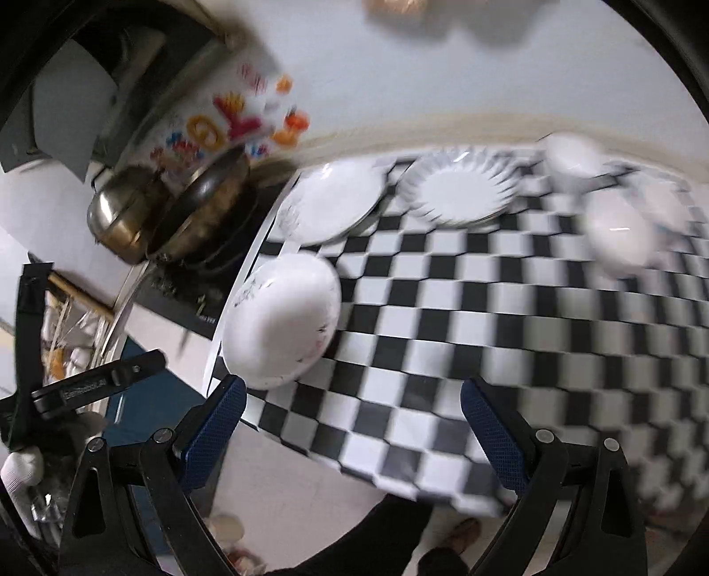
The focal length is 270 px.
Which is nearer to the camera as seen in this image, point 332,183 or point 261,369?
point 261,369

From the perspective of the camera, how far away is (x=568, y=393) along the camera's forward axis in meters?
0.19

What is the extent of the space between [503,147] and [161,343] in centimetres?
84.3

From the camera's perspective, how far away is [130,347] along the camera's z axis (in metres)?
0.76

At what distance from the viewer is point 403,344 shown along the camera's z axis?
29.9cm

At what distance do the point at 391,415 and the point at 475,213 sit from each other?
0.28m

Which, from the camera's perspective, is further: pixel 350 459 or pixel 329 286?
pixel 329 286

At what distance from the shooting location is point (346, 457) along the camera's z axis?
0.26 meters

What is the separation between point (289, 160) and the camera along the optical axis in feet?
2.01

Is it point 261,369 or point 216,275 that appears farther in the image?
point 216,275

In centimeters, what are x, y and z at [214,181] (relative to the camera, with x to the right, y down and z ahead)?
(-34.7, -30.0, 57.3)

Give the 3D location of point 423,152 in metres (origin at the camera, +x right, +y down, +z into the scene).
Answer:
(0.134, -0.280, 0.447)

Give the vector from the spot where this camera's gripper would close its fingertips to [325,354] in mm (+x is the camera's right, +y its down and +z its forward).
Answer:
(-36, 30, 207)

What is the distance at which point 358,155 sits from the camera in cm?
53.3

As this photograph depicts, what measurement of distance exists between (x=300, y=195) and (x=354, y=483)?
1054mm

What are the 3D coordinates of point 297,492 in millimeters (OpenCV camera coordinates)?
(-252, 871, 1005)

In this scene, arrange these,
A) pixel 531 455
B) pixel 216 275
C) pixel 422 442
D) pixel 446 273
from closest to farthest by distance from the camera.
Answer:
pixel 531 455 < pixel 422 442 < pixel 446 273 < pixel 216 275

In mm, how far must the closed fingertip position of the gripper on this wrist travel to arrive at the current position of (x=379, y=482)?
187

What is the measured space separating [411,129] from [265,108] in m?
0.33

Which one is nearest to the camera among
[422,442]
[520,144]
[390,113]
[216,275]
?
[422,442]

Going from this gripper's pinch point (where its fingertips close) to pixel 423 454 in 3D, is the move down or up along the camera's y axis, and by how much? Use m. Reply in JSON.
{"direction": "down", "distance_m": 0.115}

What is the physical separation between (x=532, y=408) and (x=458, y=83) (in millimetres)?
484

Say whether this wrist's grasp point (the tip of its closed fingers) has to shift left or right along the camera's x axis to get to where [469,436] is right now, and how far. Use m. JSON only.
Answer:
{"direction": "right", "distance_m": 0.111}

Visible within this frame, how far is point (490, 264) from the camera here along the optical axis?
29.5 centimetres

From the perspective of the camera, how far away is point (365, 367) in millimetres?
305

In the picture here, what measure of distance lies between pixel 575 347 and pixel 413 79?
469 mm

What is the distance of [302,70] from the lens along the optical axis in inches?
14.73
